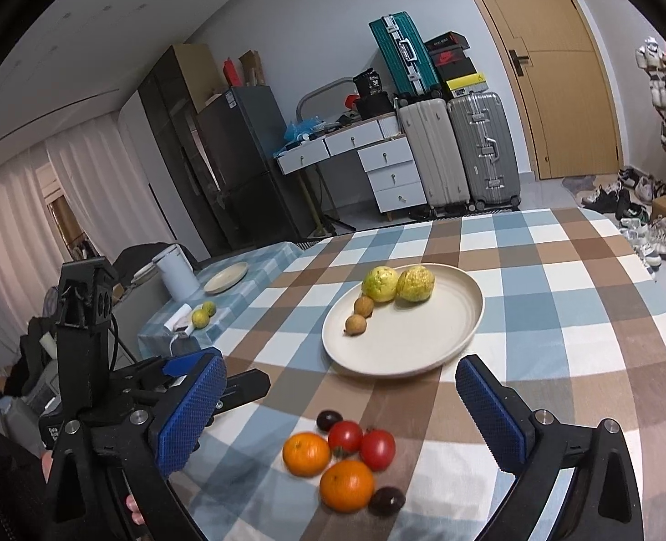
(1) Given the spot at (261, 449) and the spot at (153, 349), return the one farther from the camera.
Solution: The spot at (153, 349).
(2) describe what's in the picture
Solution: A gripper over a checkered tablecloth with fruit and a plate on it, in a room with a desk, a dark fridge, stacked suitcases, shoes and a wooden door.
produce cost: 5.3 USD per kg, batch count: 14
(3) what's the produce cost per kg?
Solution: 5.3 USD per kg
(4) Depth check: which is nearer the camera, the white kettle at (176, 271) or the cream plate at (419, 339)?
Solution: The cream plate.
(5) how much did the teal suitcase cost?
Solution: Can't tell the suitcase's price from a photo.
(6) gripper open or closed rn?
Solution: It's open, with the two jaws wide apart.
